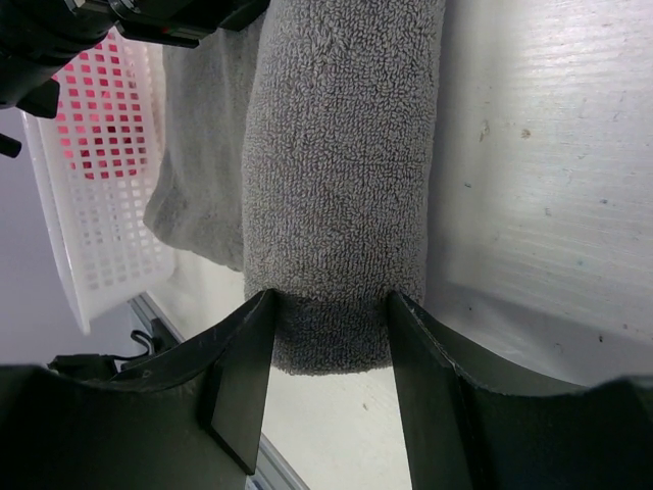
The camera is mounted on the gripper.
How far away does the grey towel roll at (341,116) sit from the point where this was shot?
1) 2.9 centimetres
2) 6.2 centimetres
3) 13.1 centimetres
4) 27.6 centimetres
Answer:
3) 13.1 centimetres
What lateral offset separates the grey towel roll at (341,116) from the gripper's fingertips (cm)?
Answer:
0.3 centimetres to the right
